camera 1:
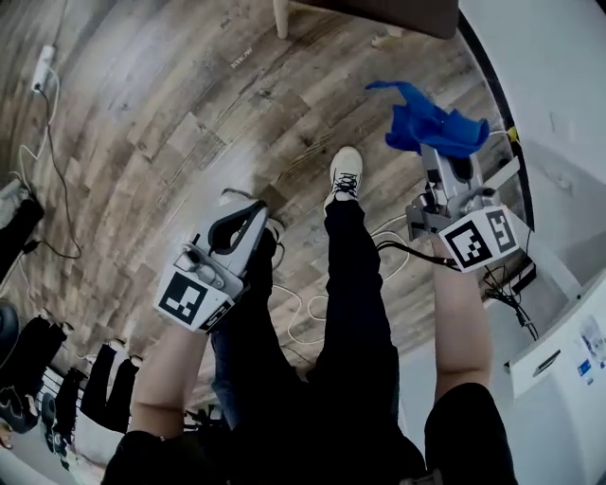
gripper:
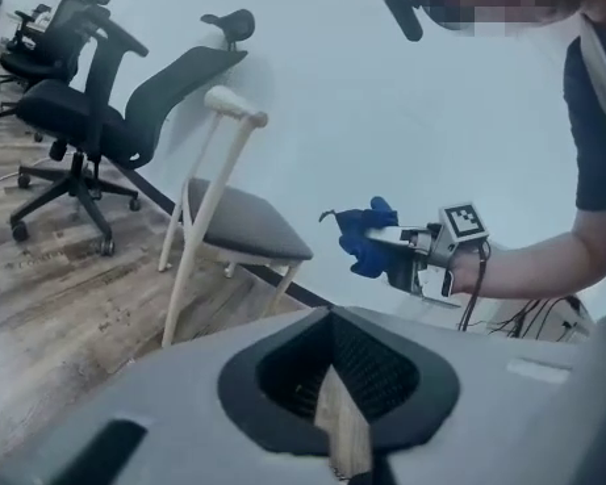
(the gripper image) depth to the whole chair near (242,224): 0.526 meters
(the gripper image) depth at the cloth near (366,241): 0.320 meters
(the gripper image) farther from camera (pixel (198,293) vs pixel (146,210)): pixel (146,210)
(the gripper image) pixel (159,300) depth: 0.649 meters
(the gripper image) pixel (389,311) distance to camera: 1.025 meters
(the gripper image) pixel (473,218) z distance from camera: 0.240 meters
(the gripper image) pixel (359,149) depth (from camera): 0.805 meters
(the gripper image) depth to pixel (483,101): 0.599 meters
